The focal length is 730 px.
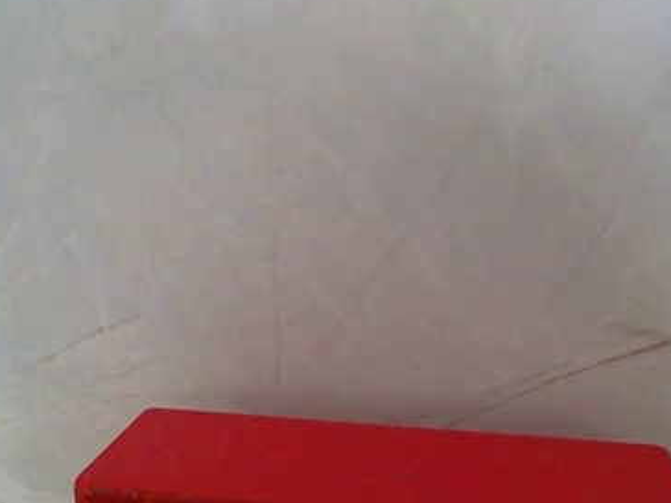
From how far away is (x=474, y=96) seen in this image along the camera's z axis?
87 mm

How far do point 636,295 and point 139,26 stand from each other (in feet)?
0.23

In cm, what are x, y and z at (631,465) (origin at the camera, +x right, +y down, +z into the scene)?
(3.4, 2.5, 8.0)

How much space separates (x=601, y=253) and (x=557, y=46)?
25 mm

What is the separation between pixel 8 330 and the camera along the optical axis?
0.10 metres

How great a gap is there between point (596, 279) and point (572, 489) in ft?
0.09

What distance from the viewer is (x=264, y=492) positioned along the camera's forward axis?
0.241 ft

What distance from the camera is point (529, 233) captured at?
0.09m

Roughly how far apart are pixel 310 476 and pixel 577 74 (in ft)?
0.18

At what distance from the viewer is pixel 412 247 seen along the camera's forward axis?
0.09 metres

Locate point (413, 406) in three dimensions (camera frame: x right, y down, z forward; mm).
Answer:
(11, 21, 96)

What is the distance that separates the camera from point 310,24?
0.291ft

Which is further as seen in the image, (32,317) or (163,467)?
(32,317)

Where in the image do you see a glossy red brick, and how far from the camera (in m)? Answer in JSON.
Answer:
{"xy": [395, 491], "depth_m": 0.074}

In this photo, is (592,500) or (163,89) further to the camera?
(163,89)

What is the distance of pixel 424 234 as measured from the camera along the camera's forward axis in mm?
91

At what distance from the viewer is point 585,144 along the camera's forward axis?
0.283ft

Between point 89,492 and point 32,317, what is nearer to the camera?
point 89,492
